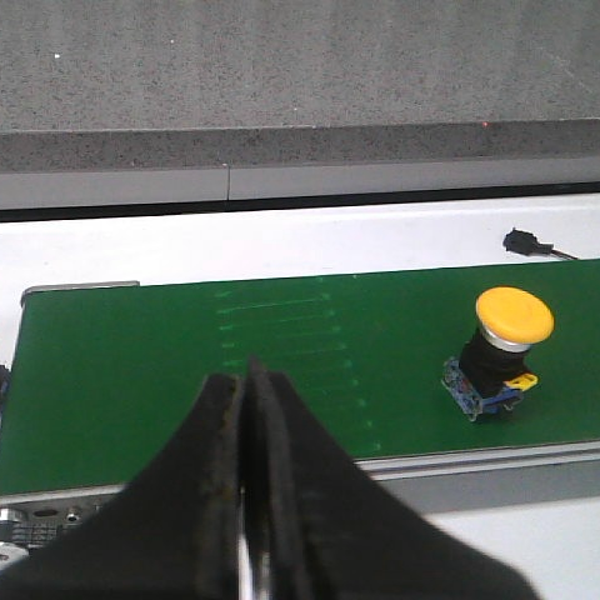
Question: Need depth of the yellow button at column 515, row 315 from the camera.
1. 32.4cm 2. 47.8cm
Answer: 1

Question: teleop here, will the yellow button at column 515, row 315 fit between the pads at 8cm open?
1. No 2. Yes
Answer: 2

